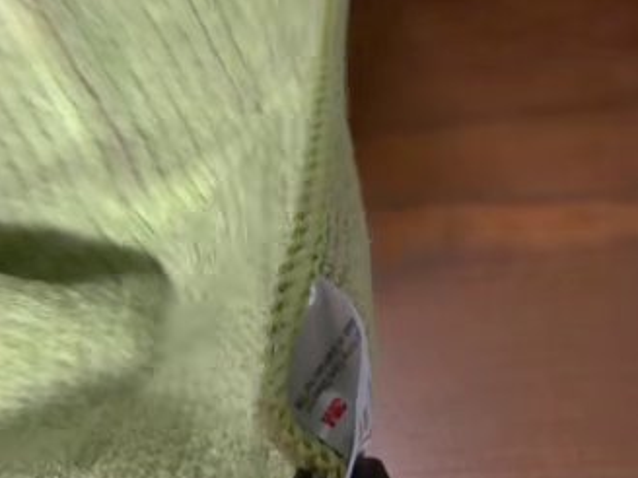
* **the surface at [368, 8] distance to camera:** 21.0 centimetres
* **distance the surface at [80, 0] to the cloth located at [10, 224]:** 8.1 centimetres
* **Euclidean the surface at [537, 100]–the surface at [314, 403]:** 15.3 centimetres
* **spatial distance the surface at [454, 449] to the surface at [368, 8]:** 15.3 centimetres
